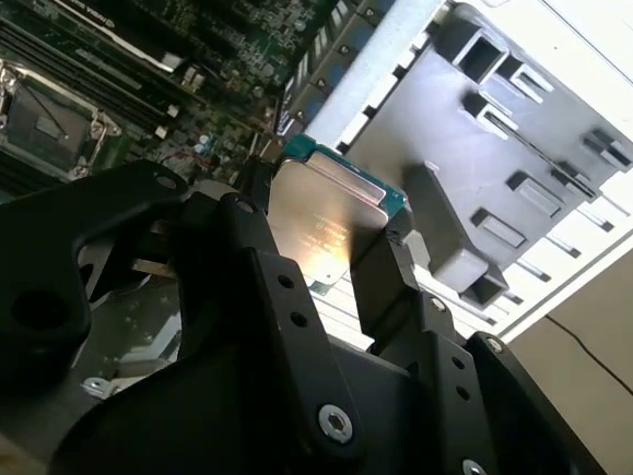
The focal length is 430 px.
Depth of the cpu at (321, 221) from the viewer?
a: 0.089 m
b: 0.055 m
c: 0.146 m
c
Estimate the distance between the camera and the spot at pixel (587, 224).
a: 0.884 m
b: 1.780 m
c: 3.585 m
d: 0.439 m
d
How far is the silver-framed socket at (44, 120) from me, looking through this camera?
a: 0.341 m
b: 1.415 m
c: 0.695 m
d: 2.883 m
a
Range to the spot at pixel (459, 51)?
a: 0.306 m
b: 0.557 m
a
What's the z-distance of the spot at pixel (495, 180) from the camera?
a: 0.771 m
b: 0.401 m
b
